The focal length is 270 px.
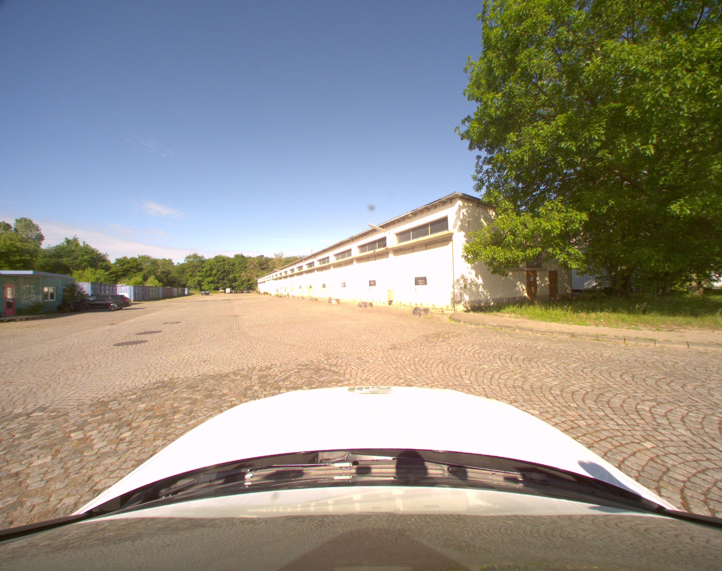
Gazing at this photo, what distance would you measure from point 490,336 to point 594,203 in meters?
5.04

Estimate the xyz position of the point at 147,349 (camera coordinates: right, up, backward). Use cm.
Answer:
(-605, -180, -747)

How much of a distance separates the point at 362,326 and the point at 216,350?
4960 millimetres

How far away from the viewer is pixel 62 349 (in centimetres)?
781

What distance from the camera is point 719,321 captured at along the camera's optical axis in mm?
7564

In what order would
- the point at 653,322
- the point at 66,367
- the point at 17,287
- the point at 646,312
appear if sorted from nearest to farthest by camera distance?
1. the point at 66,367
2. the point at 653,322
3. the point at 646,312
4. the point at 17,287

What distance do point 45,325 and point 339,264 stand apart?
1992 cm

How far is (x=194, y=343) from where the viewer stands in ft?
26.8

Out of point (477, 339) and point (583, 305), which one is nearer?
point (477, 339)

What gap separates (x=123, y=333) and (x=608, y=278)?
22137 mm

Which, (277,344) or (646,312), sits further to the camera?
(646,312)

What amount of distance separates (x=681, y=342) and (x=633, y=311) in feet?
12.1

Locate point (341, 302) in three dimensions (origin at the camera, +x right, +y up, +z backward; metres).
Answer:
(-2.17, -1.63, -23.63)

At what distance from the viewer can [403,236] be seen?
62.4ft

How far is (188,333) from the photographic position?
33.3 ft

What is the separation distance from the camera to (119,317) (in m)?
18.4

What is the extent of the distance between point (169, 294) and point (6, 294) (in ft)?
195

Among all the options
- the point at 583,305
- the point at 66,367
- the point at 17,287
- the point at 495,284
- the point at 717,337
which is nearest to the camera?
the point at 66,367

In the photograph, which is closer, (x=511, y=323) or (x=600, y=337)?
(x=600, y=337)

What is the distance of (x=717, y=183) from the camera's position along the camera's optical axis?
6083 millimetres

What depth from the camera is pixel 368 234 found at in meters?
21.2

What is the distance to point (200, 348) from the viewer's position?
24.3 feet

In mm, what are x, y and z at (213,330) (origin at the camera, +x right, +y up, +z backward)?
(-6166, -1852, -10923)
